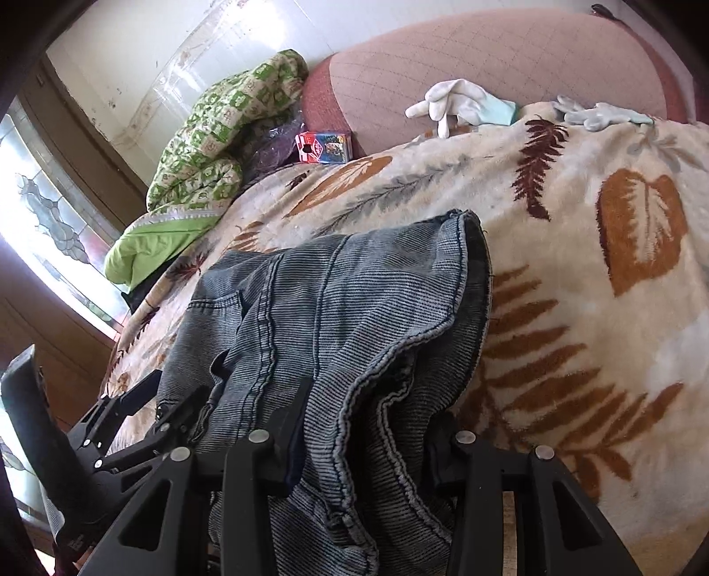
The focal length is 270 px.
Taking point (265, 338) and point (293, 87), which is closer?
point (265, 338)

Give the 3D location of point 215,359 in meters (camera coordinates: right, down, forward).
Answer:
(-0.102, 0.032, 0.172)

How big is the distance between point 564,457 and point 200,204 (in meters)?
0.605

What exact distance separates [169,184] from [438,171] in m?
0.524

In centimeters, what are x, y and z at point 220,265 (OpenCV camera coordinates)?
(-12.3, -4.3, 21.8)

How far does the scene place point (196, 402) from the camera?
0.509ft

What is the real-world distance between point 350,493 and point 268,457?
1.11 inches

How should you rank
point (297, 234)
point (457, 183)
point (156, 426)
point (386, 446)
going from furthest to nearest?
point (297, 234) > point (457, 183) > point (156, 426) > point (386, 446)

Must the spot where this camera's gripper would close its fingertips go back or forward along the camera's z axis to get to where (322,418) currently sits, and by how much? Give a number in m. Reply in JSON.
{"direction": "back", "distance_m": 0.038}

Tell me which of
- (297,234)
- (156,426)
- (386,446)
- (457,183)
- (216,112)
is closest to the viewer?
(386,446)

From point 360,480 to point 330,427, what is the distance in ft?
0.070

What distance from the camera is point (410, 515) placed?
0.068 metres

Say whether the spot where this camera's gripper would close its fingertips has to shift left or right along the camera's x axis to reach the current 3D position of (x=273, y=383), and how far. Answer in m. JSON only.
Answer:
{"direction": "left", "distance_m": 0.047}

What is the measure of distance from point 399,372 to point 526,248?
0.438 ft

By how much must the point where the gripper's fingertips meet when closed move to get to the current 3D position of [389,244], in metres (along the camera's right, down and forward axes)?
(0.014, -0.070, 0.002)

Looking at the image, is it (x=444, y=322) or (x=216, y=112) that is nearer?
(x=444, y=322)

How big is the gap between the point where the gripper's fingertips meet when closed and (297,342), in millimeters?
41

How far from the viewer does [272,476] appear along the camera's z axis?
0.213 ft

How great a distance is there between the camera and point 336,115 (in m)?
0.379

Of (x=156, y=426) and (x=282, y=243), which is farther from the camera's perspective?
(x=282, y=243)

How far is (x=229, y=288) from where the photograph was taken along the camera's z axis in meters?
0.190

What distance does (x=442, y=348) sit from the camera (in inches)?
4.00

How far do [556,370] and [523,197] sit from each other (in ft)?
0.483

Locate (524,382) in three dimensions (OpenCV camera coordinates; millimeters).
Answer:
(83, 35, 115)

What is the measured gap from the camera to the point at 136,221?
41.7 centimetres

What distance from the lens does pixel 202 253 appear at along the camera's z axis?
46.4 cm

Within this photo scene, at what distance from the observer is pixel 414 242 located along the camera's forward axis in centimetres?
12.6
